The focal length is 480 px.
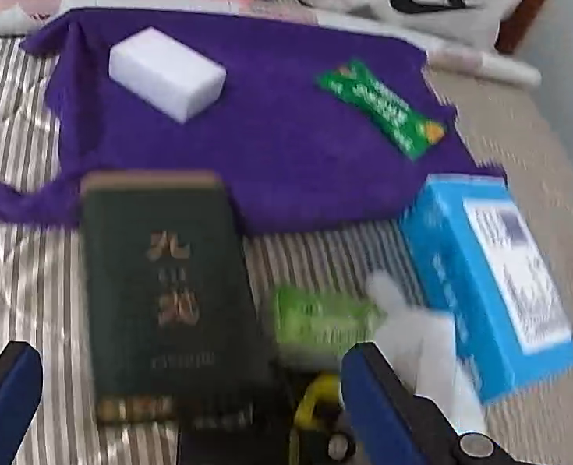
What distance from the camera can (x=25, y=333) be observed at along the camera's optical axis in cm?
23.3

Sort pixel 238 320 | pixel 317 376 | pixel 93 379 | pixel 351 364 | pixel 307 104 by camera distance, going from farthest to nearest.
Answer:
pixel 307 104, pixel 317 376, pixel 238 320, pixel 93 379, pixel 351 364

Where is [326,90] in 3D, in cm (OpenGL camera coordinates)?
(4.0, 13.2, -43.8)

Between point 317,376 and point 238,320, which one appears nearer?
point 238,320

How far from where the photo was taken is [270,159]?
359 millimetres

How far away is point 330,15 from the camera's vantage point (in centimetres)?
46.7

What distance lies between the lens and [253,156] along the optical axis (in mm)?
354

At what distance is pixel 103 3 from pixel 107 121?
4.93 inches

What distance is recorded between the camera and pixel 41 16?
34.2 cm

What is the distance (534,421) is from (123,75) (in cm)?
42.3

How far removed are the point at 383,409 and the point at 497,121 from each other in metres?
0.54

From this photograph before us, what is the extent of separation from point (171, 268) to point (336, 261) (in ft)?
0.49

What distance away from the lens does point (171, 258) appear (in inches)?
8.67

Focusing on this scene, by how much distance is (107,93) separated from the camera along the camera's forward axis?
13.53 inches

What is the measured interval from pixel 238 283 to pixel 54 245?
0.13 meters

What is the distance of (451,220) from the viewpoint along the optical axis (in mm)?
315

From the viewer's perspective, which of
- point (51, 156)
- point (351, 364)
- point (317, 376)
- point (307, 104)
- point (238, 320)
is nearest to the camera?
point (351, 364)

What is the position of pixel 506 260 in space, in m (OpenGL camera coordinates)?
(0.154, -0.020, -0.309)

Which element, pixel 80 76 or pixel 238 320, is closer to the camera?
pixel 238 320

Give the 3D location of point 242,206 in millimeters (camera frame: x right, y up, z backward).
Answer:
(-27, 16, -292)

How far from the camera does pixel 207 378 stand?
195 millimetres
